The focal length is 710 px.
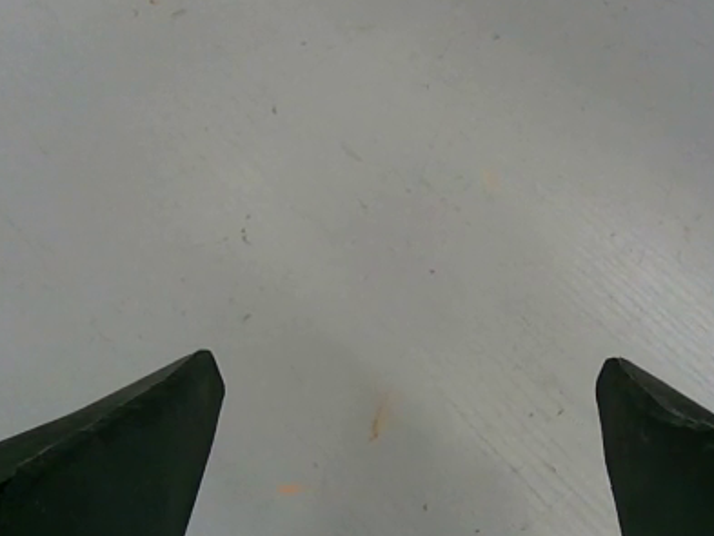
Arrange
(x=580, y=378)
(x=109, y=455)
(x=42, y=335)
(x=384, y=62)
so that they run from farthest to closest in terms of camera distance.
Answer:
(x=384, y=62)
(x=42, y=335)
(x=580, y=378)
(x=109, y=455)

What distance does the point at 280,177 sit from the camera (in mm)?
292

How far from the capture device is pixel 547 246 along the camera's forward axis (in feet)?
0.887

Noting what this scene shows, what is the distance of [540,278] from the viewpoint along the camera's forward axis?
266 mm

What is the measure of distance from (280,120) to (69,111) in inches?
3.50

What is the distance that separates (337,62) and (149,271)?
116 millimetres

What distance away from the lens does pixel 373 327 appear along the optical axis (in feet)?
0.874

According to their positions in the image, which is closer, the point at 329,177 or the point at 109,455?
the point at 109,455

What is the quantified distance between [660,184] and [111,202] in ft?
0.719

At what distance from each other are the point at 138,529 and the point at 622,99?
0.253 m

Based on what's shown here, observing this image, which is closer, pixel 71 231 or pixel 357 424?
pixel 357 424

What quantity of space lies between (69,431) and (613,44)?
10.75 inches

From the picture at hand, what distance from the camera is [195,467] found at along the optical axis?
0.458ft

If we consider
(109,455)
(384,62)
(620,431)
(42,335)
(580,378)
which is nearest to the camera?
(109,455)

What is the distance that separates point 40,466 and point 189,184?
21.5cm

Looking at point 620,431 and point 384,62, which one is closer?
point 620,431

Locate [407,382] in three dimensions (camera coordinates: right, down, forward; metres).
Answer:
(0.019, 0.042, 0.258)

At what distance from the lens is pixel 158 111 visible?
30.9cm

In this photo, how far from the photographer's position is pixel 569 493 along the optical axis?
0.238 metres

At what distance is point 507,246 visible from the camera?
27.2cm

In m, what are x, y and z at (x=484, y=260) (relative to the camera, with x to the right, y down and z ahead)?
(0.049, -0.003, 0.271)

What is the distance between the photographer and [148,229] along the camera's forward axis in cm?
29.0

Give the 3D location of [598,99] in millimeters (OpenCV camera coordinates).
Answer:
(101, -71, 290)
